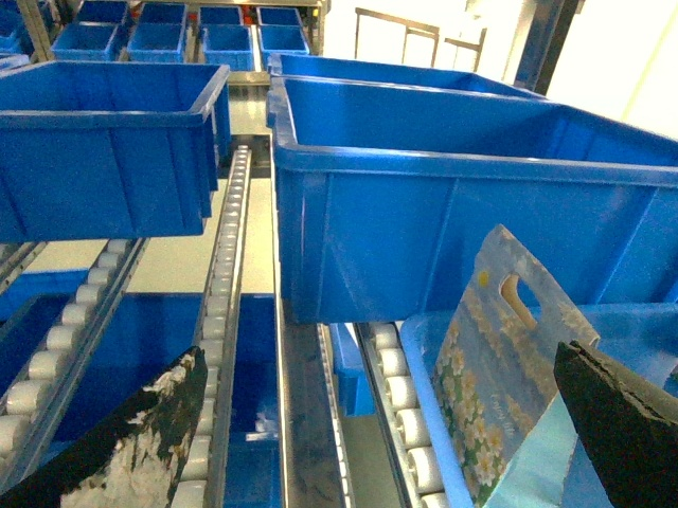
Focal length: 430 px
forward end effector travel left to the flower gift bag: 9.0 cm
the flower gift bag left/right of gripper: right
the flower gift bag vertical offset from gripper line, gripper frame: down 13.6 cm
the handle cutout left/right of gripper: right
